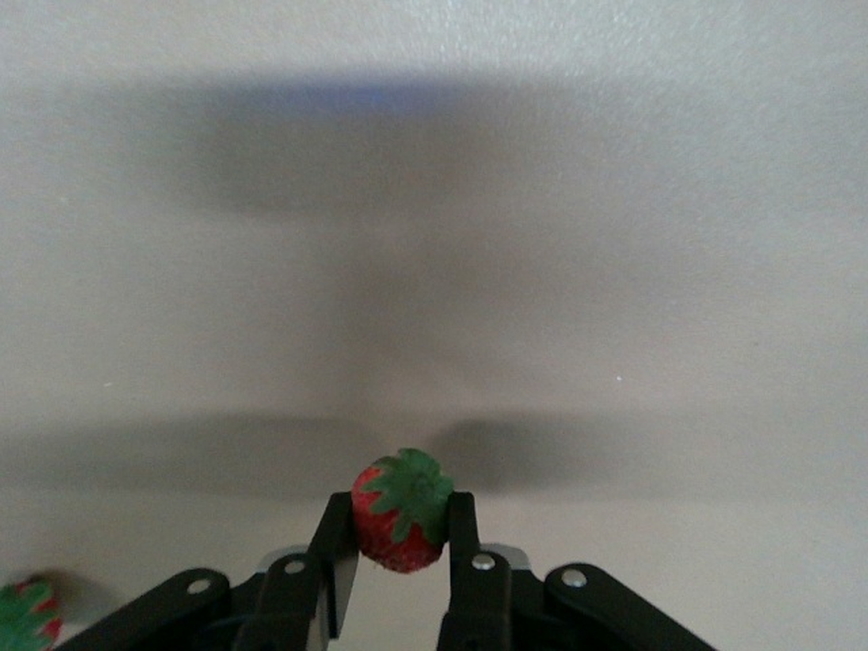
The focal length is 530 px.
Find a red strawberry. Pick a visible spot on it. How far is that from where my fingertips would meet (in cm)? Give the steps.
Where the fingertips would meet: pixel (402, 518), depth ≈ 16.4 cm
Red strawberry: pixel (402, 491), depth ≈ 14.3 cm
Forward = object depth - fingertip depth = 14.3 - 16.4 = -2.1 cm
Right of the fingertips ≈ 0.1 cm
Down from the fingertips ≈ -1.5 cm
Distance = sqrt(forward^2 + right^2 + down^2) = sqrt((-2.1)^2 + 0.1^2 + (-1.5)^2) = 2.6 cm
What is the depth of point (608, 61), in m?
0.125
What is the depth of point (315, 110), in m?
0.132
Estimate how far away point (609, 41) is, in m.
0.124
